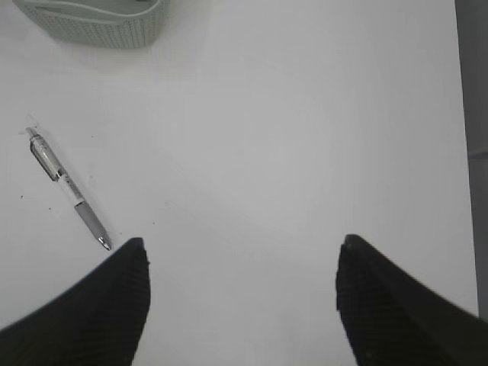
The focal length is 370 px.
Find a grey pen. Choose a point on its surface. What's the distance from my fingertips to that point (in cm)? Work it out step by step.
Where the fingertips would meet: pixel (241, 247), depth ≈ 12.1 cm
Grey pen: pixel (41, 150), depth ≈ 38.1 cm
Forward = object depth - fingertip depth = 38.1 - 12.1 = 26.0 cm
Right of the fingertips ≈ -20.5 cm
Down from the fingertips ≈ -4.4 cm
Distance = √(forward² + right² + down²) = √(26.0² + (-20.5)² + (-4.4)²) = 33.4 cm
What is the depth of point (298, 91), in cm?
44.6
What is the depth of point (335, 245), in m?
0.422
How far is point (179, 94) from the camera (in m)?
0.422
